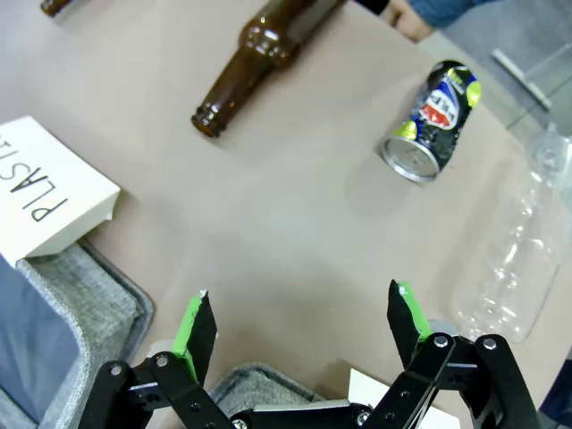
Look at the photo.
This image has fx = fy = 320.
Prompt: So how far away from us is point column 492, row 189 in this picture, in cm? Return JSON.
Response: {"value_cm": 28.5}

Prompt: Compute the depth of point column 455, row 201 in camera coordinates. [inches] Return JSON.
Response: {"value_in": 10.9}

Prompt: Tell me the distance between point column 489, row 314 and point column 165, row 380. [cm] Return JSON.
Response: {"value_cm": 30.7}

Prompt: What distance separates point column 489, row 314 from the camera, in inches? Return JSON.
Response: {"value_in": 10.7}

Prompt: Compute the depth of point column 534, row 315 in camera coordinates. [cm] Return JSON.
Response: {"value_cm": 28.1}

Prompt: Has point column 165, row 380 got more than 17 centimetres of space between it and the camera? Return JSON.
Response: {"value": false}

